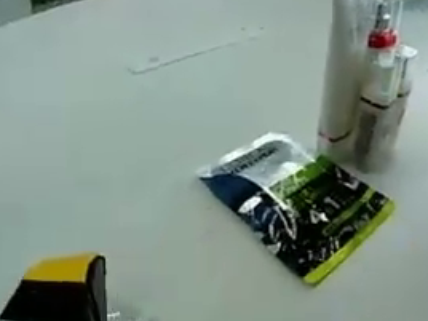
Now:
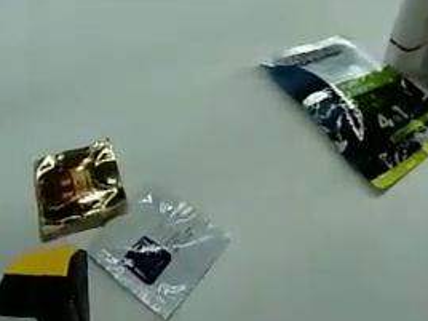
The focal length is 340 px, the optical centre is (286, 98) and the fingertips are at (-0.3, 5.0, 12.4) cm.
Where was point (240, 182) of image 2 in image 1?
[188, 292]
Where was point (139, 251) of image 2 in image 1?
out of view
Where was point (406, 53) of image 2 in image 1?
[335, 143]
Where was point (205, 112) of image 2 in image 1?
[154, 229]
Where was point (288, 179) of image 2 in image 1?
[229, 285]
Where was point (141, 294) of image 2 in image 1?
out of view
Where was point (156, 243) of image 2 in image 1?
out of view
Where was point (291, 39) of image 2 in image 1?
[230, 140]
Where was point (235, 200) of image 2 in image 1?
[186, 309]
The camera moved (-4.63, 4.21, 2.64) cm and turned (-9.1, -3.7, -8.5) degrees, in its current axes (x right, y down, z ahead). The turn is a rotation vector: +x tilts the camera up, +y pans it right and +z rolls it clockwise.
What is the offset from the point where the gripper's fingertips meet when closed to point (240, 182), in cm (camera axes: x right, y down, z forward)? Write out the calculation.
Same point in image 1: (188, 292)
Lens distortion: too large to triangulate
Depth by eye ≈ 21.1 cm
Right of the camera = (x − centre x) × depth / focal length = (240 − 286) × 21.1 / 340 = -2.9 cm
Down from the camera = (y − centre y) × depth / focal length = (182 − 98) × 21.1 / 340 = 5.2 cm
Offset = (right, down, depth) − fingertips = (-2.9, 5.2, 21.1) − (-0.3, 5.0, 12.4) = (-2.6, 0.2, 8.7) cm
Between the fingers? no
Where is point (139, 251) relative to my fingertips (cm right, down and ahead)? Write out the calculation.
Same point in image 1: out of view, so can't triangulate
Depth by eye ≈ 16.5 cm
Right of the camera ≈ -8.3 cm
Down from the camera ≈ 8.6 cm
Offset = (right, down, depth) − fingertips = (-8.3, 8.6, 16.5) − (-0.3, 5.0, 12.4) = (-8.0, 3.6, 4.1) cm
Between the fingers? no
